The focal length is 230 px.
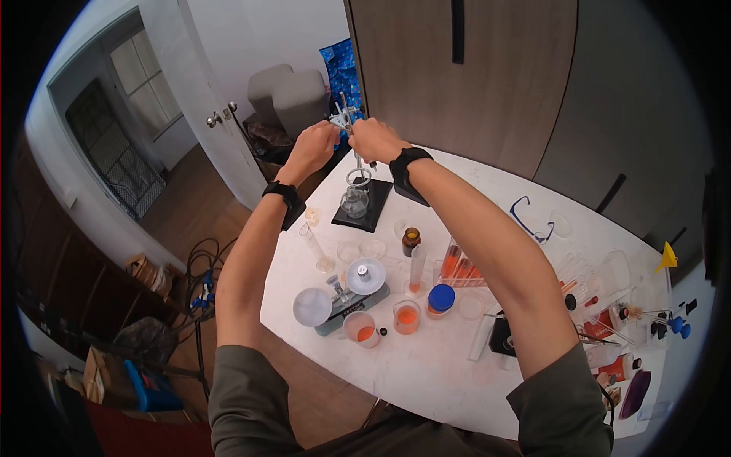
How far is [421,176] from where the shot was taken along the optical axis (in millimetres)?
269

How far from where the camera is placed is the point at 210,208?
1.813m

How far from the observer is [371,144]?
333mm

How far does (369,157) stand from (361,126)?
6.2 cm

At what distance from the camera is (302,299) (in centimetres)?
44.2

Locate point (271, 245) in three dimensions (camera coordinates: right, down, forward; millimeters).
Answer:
(-144, 27, 340)

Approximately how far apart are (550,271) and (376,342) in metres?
0.388

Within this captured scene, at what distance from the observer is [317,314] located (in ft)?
1.388

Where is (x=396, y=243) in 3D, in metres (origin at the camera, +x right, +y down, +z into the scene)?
(0.083, 0.040, 0.601)

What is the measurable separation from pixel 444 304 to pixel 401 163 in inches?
10.85

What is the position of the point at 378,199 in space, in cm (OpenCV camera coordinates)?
(4.1, -8.5, 68.4)

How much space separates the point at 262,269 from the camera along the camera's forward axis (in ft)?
1.025

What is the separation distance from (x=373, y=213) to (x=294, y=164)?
0.317m

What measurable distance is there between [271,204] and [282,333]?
1.093ft

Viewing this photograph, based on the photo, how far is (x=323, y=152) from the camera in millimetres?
417

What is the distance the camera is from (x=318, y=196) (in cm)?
75.2

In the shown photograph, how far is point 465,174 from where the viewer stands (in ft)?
2.441

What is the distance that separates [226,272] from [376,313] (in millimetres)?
342
